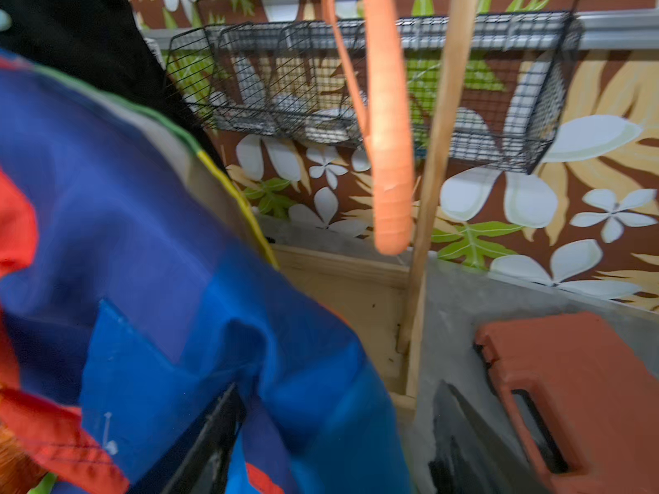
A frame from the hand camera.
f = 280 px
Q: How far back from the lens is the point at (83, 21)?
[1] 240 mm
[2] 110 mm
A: 1
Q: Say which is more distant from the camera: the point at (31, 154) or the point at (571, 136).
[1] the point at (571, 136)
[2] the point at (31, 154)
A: 1
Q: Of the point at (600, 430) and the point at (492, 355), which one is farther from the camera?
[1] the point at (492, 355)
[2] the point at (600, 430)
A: 1
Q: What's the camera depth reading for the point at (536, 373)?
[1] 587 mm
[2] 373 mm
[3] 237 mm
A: 2
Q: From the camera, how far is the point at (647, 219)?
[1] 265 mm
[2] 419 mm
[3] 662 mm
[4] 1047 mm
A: 2
